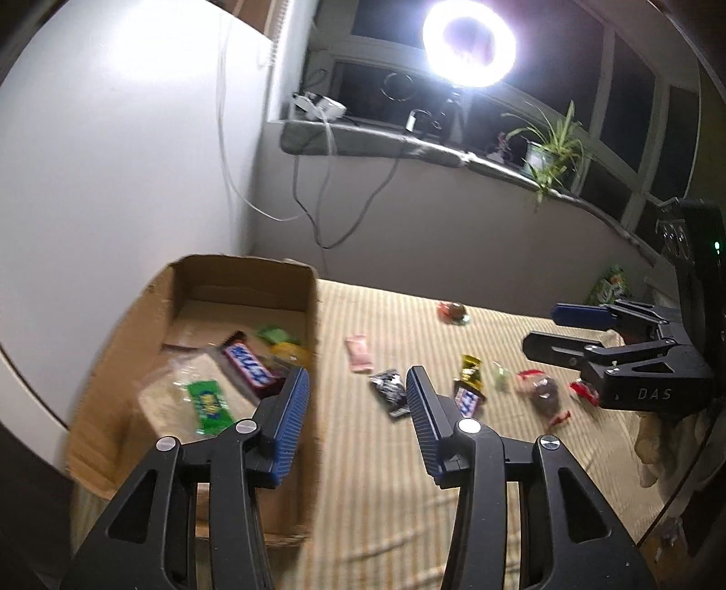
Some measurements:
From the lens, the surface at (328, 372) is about twenty-six centimetres away.
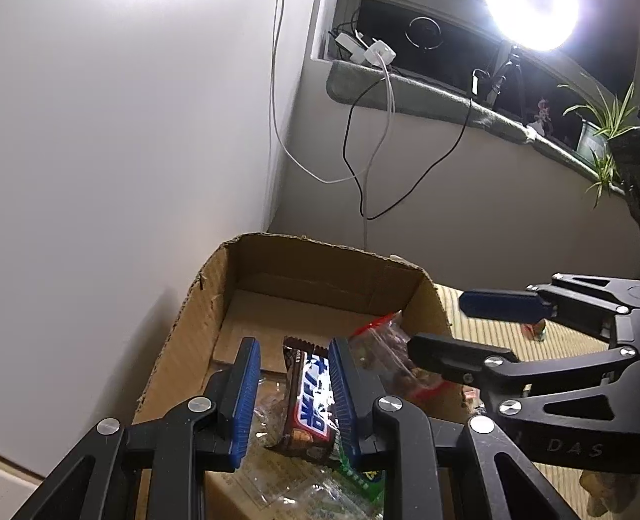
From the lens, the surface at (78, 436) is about eleven centimetres away.
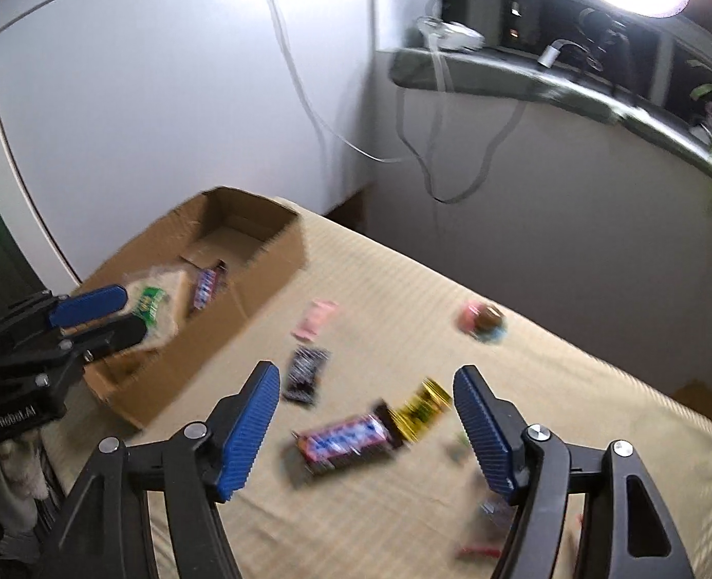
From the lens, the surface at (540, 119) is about forty centimetres away.
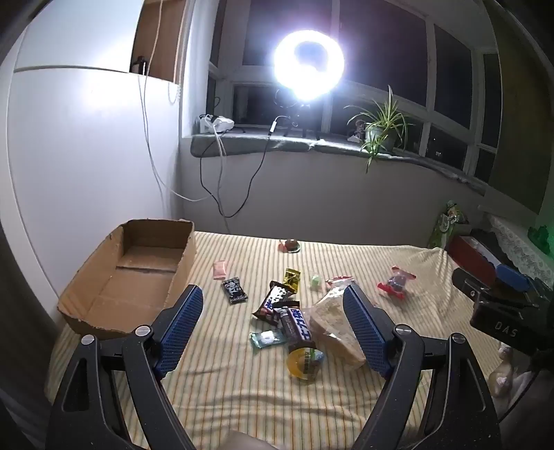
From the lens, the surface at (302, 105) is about seventy-five centimetres away.
